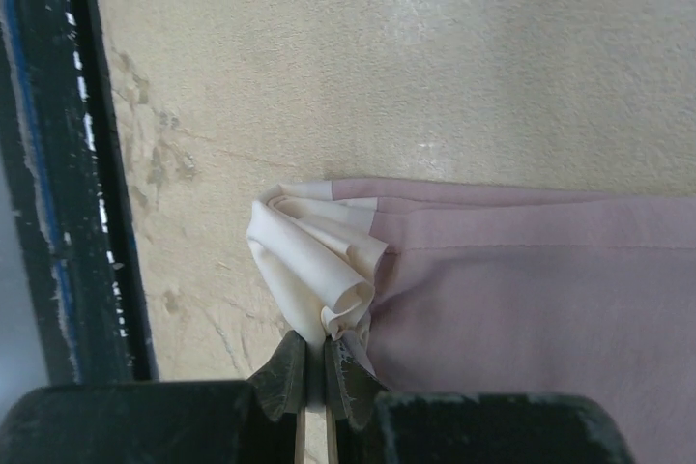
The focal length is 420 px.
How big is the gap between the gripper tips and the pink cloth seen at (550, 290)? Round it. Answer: That's about 3 in.
